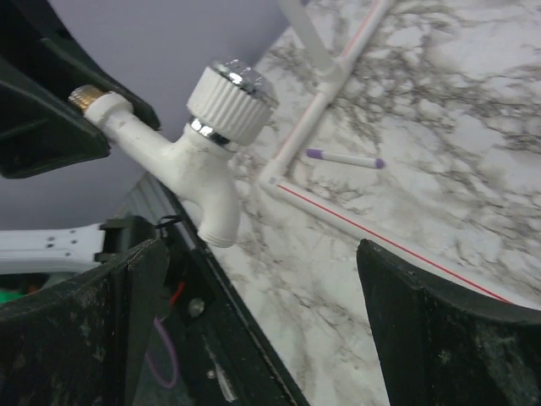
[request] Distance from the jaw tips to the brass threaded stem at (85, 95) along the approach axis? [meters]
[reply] Around 0.068 meters forward.
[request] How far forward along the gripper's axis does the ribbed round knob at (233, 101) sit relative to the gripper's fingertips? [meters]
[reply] 0.045 meters from the fingertips.
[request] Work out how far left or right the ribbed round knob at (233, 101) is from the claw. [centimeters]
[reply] Looks like 1.1 centimeters to the left.
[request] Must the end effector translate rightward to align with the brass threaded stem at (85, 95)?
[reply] no
